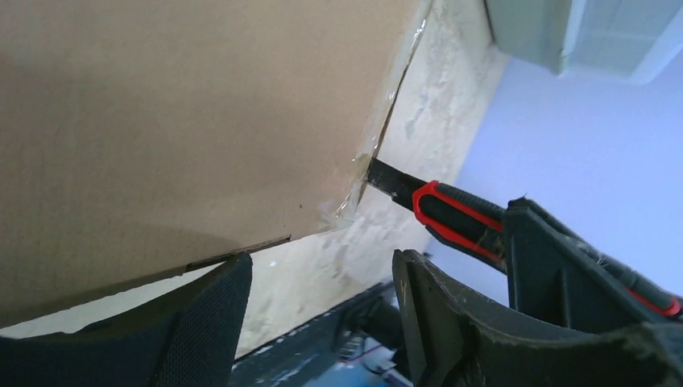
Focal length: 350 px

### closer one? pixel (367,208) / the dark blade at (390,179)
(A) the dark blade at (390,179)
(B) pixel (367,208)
(A)

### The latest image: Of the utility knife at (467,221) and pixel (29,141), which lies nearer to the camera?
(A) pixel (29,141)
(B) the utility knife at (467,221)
(A)

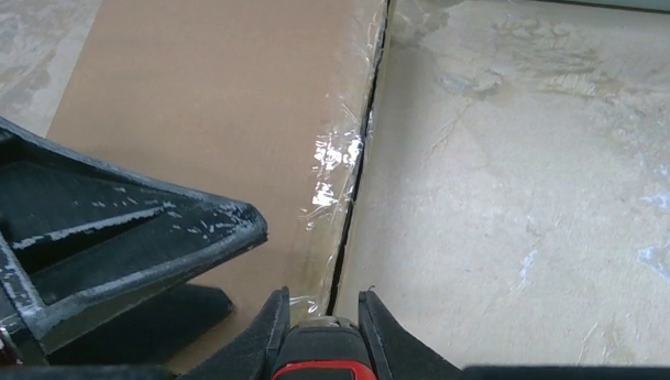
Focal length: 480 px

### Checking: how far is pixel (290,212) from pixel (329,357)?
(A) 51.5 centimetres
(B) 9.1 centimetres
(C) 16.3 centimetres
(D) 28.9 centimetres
(C)

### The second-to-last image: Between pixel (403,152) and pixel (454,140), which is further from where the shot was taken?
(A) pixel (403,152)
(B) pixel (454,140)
(B)

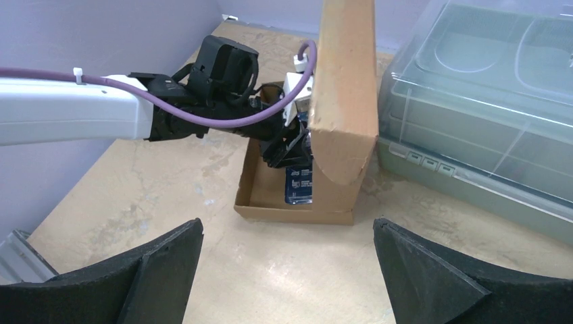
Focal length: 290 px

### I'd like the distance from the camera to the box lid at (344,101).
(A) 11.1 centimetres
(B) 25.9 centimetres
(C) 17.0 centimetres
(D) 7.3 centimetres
(B)

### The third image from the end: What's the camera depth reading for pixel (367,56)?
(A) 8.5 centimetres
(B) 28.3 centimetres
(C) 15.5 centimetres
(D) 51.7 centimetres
(C)

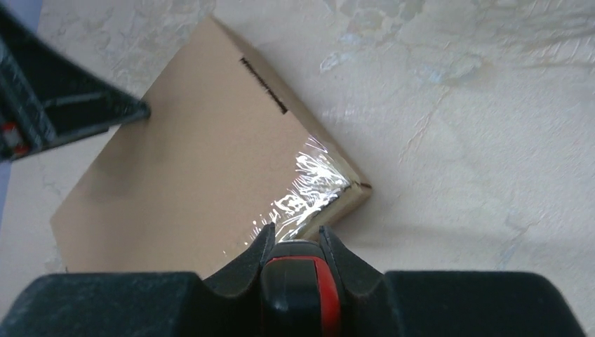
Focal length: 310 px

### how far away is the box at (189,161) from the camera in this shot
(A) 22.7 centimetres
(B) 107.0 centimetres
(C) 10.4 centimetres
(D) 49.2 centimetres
(A)

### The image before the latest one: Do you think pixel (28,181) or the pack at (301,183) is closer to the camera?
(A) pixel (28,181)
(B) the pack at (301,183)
(B)

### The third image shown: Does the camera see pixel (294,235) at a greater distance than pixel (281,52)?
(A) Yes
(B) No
(B)

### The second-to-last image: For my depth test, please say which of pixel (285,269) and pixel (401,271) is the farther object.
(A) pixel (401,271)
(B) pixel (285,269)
(B)

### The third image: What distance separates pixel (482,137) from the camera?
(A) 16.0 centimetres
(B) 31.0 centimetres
(B)

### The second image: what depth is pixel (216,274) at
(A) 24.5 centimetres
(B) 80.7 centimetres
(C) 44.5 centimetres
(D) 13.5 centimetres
(A)

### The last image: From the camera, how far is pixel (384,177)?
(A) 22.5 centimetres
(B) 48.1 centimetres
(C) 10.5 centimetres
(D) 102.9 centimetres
(A)

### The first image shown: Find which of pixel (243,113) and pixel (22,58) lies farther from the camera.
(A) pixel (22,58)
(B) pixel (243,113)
(B)

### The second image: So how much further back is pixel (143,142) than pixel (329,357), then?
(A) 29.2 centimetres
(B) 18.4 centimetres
(B)

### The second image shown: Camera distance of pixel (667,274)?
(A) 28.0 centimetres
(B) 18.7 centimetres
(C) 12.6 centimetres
(A)

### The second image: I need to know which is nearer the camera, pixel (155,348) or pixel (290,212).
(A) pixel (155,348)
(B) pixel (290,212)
(A)

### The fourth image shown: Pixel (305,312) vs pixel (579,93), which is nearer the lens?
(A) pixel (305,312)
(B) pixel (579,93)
(A)

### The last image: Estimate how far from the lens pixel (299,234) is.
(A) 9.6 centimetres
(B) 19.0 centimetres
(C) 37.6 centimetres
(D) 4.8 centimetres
(B)

